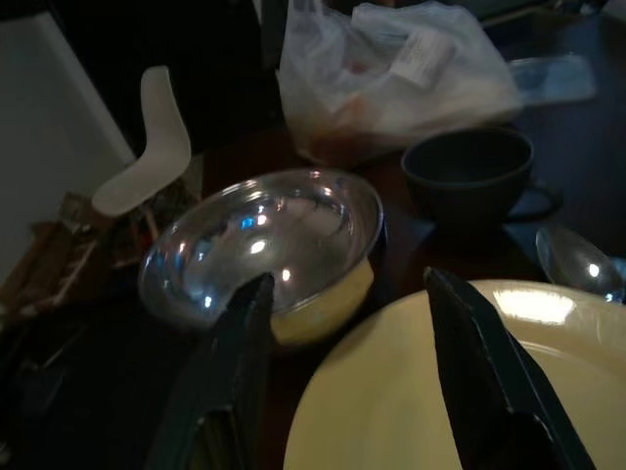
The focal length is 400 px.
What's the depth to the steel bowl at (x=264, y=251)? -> 0.303 meters.
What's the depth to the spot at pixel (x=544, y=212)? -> 0.300 meters.
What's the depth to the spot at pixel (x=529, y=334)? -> 0.225 meters.
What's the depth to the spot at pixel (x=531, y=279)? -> 0.267 meters.
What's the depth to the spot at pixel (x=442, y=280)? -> 0.097 meters.
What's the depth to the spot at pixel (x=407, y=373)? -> 0.225 meters.
